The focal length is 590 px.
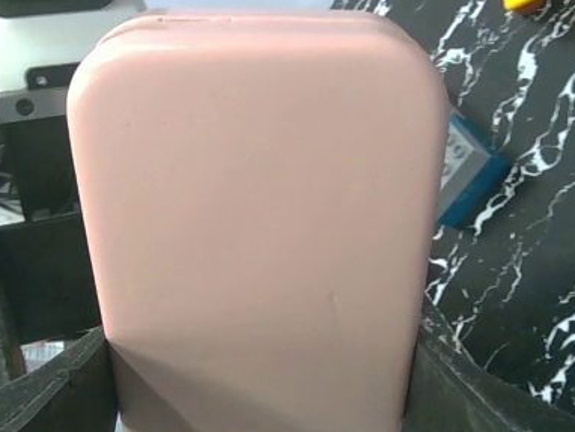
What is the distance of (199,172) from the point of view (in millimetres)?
103

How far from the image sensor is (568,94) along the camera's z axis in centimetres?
41.2

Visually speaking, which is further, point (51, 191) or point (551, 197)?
point (551, 197)

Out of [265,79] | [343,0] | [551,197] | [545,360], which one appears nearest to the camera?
[265,79]

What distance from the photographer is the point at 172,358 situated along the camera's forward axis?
12.0cm

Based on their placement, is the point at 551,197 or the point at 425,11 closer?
the point at 551,197

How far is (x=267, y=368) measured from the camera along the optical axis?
0.121 m

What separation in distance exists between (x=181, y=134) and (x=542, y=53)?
408mm

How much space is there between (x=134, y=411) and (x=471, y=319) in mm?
347

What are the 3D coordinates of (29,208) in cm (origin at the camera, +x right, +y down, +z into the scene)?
(-9.6, -0.3, 21.7)

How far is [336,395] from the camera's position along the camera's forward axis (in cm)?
12.4

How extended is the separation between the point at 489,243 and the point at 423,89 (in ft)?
1.174

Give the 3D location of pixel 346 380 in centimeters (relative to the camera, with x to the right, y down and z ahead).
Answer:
(1.3, 3.5, 12.3)

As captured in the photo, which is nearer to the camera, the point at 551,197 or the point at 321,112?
the point at 321,112

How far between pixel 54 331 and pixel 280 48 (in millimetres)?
169

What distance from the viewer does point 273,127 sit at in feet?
0.330

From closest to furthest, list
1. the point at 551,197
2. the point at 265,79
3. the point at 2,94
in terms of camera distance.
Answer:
the point at 265,79
the point at 2,94
the point at 551,197

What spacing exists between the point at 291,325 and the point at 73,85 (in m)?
0.060

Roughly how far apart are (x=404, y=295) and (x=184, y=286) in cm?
4.3

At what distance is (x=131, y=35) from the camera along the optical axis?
3.84 inches

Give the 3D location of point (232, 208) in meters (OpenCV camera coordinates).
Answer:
(-0.010, -0.001, 0.106)

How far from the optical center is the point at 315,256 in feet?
0.363

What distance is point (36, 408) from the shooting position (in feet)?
0.284
